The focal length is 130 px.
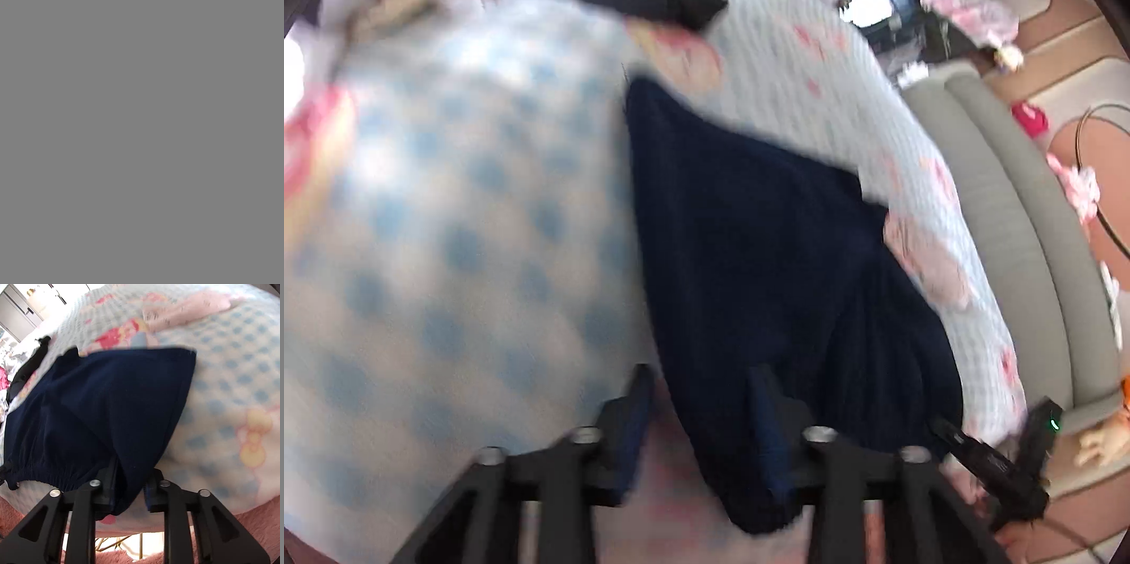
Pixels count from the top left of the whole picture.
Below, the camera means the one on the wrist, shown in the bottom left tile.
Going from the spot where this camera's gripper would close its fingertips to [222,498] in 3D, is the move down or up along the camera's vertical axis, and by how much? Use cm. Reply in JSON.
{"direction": "down", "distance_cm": 3.6}

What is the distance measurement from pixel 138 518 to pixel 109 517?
3.6 centimetres

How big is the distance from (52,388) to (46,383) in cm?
5.5

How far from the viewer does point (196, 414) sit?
0.413 ft

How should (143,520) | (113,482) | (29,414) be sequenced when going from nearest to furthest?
(113,482) < (143,520) < (29,414)

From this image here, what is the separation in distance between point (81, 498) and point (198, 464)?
103mm

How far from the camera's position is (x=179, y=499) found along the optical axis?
63 millimetres

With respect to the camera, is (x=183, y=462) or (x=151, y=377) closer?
(x=183, y=462)

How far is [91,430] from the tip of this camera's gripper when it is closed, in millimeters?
57

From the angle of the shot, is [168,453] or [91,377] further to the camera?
[91,377]

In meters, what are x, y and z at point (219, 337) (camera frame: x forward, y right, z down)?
(0.144, 0.128, -0.132)

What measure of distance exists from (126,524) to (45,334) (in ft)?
3.50

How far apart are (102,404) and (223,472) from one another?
0.14 m

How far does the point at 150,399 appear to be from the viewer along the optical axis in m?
0.13

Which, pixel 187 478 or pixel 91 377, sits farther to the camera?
pixel 91 377

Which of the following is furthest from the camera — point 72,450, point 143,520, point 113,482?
point 72,450

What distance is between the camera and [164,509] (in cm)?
6.7

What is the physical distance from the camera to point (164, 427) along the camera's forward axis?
12.3cm

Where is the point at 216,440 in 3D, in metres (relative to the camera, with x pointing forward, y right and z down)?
(0.111, 0.074, 0.015)

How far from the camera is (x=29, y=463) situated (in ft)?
0.56

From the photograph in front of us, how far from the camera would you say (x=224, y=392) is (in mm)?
120

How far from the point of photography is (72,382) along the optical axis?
18.6 centimetres

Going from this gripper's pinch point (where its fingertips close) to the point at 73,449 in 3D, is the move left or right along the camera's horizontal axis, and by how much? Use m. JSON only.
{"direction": "left", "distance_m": 0.071}

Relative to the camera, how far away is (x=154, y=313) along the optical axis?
24.1 centimetres

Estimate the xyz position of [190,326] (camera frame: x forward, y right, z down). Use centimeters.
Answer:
(18.4, 9.9, -18.1)

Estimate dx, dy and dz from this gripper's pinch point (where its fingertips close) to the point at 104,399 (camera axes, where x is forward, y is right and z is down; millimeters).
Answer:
(8, -28, -63)

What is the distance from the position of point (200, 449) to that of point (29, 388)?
1.558ft
